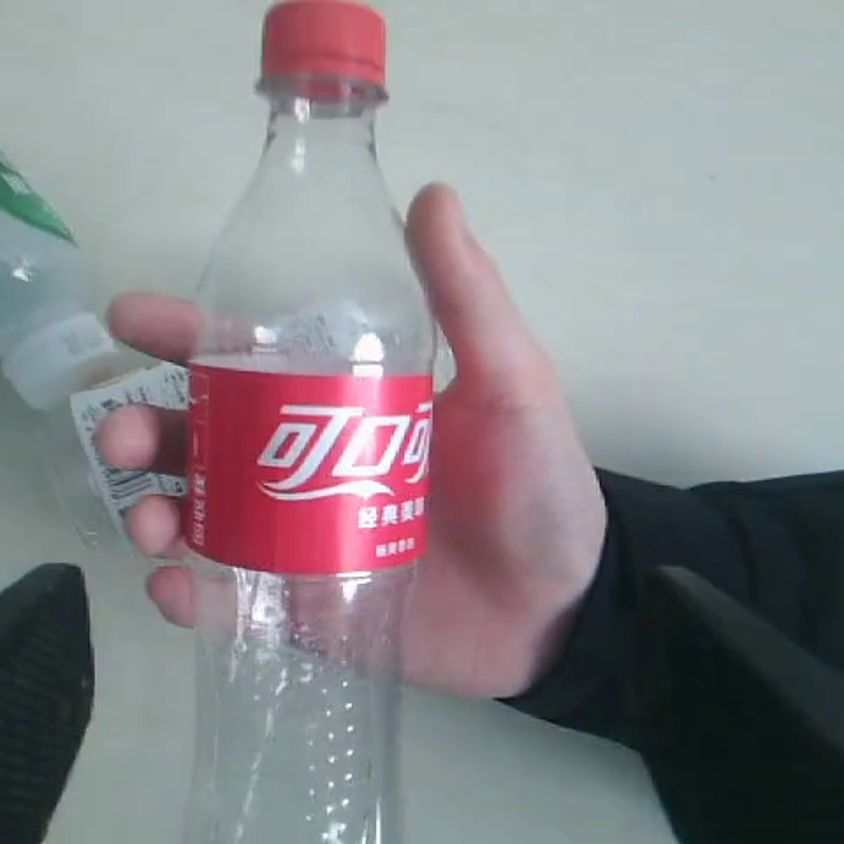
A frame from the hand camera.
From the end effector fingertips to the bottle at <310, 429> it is 6 cm.
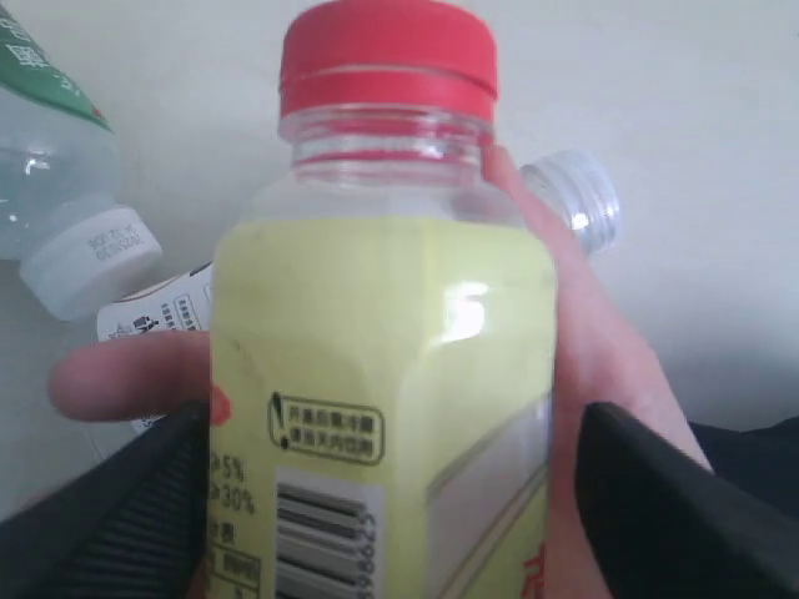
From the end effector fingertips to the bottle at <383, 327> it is 5 cm.
